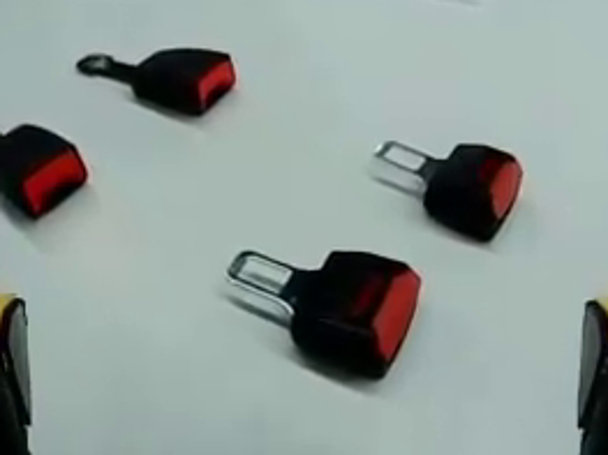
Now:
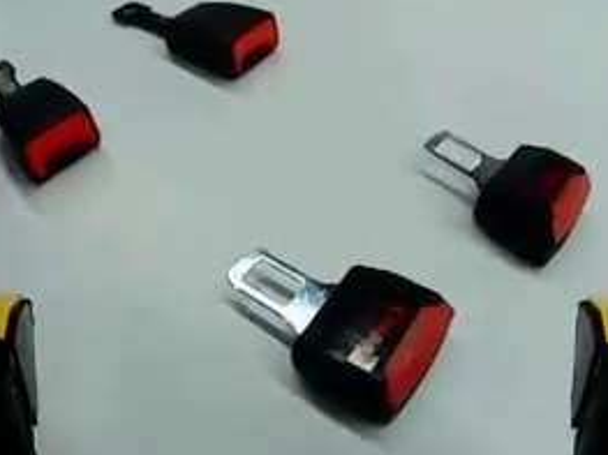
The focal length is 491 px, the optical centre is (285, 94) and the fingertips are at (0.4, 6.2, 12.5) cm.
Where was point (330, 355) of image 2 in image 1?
[326, 322]
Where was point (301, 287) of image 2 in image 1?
[289, 276]
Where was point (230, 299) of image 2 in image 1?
[227, 295]
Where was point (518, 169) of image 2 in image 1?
[458, 164]
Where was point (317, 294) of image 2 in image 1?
[304, 279]
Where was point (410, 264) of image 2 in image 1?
[378, 246]
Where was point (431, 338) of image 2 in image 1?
[406, 301]
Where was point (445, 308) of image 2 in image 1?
[413, 277]
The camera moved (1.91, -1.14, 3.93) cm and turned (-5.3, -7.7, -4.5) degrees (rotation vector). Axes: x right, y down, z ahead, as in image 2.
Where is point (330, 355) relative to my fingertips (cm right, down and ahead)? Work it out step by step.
In image 1: (326, 322)
Lens distortion: too large to triangulate
Depth by eye ≈ 14.8 cm
Right of the camera ≈ 1.5 cm
Down from the camera ≈ 8.8 cm
Offset = (right, down, depth) - fingertips = (1.5, 8.8, 14.8) - (0.4, 6.2, 12.5) = (1.1, 2.6, 2.3) cm
Would closing now pinch that exact spot? no
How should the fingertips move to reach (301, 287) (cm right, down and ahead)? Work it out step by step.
In image 1: (289, 276)
Lens distortion: small
With the camera's turn undone = (289, 276) rotated by (5.3, 7.7, 4.5) degrees = (342, 229)
Disparity in y = 229 - 287 = -58 px
Pixels from centre = 229 - 94 = 135 px
Depth = (focal length · move down - pixels from centre · move ahead) / disparity = (491 · (-1.14) - 135 · 3.93) / (-58) = (-559.74 - 530.55) / (-58) = -1090.29 / (-58) = 18.8 cm
Right of the camera ≈ 0.6 cm
Down from the camera ≈ 7.9 cm
Offset = (right, down, depth) - fingertips = (0.6, 7.9, 18.8) - (0.4, 6.2, 12.5) = (0.2, 1.7, 6.3) cm
Would closing now pinch that exact spot? no
